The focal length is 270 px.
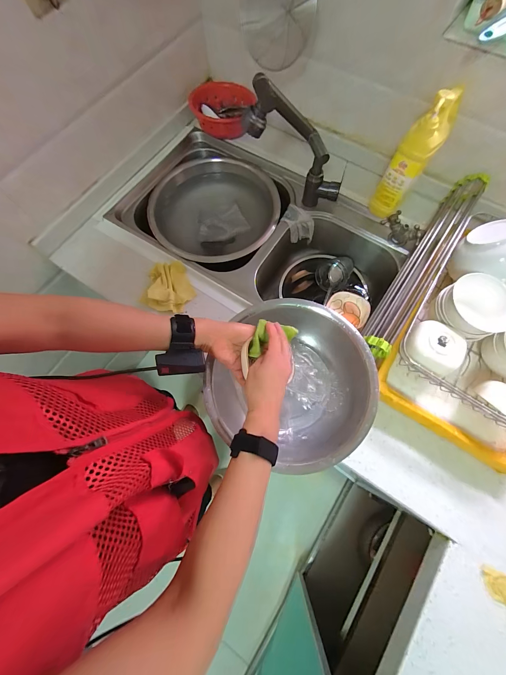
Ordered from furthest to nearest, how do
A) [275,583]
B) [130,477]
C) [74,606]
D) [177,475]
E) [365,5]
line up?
[275,583], [365,5], [177,475], [130,477], [74,606]

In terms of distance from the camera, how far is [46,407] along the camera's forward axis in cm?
26.3

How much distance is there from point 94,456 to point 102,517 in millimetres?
59

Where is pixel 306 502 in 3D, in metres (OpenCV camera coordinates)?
(0.234, 0.719, 1.177)

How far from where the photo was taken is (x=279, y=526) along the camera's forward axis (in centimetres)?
116.8

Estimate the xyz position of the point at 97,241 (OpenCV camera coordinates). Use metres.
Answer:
(-0.394, -0.243, 0.685)

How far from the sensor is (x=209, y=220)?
73.8 centimetres

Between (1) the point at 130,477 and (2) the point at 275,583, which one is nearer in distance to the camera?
(1) the point at 130,477

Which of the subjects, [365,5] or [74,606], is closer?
[74,606]

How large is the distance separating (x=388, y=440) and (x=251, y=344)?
33.6 centimetres

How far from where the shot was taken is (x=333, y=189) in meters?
0.653

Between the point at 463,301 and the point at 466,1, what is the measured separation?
0.550 metres

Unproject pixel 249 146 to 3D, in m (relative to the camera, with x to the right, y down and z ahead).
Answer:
(-0.011, -0.546, 0.770)

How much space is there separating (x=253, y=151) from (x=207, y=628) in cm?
93.8

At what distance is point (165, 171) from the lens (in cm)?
76.1

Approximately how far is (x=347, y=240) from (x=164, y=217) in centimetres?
49.3

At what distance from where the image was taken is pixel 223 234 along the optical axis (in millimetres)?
724

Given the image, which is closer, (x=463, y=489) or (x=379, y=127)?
(x=463, y=489)

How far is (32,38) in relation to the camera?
1.566 feet

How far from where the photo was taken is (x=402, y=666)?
420 millimetres

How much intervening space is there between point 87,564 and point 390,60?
93.5 centimetres

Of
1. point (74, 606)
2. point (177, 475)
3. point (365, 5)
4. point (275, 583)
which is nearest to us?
point (74, 606)

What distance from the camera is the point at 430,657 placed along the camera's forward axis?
42.8 centimetres
